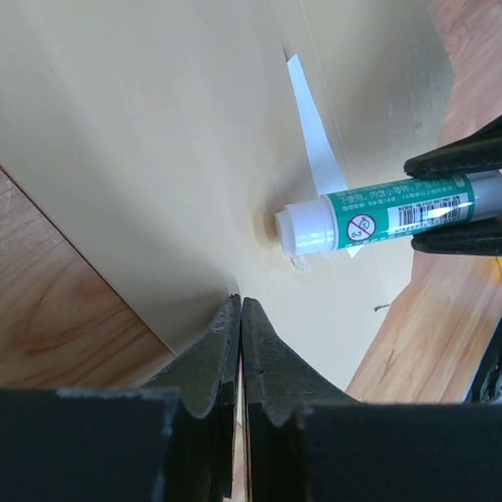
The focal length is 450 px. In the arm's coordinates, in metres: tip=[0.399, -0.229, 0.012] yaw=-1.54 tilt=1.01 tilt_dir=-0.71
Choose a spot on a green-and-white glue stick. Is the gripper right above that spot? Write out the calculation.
Green-and-white glue stick: at (367, 214)
Spot straight below the gripper: (228, 304)
Offset right in the image ~ 0.030 m
Offset up in the image ~ 0.031 m
Image right, in the arm's axes = (cos(yaw), sin(yaw)) = (cos(-1.54), sin(-1.54)) = (0.031, -1.000)
Image up, in the arm's axes = (-sin(yaw), cos(yaw)) = (1.000, 0.031)
Move = offset right * image right + offset up * image up = 0.030 * (0.031, -1.000) + 0.031 * (1.000, 0.031) = (0.032, -0.029) m
Goal = tip + move = (0.399, -0.229) + (0.032, -0.029) = (0.431, -0.258) m
Distance to move = sqrt(0.032**2 + (-0.029)**2) = 0.043 m
Lined up (within 0.02 m)? 0.043 >= 0.02, so no
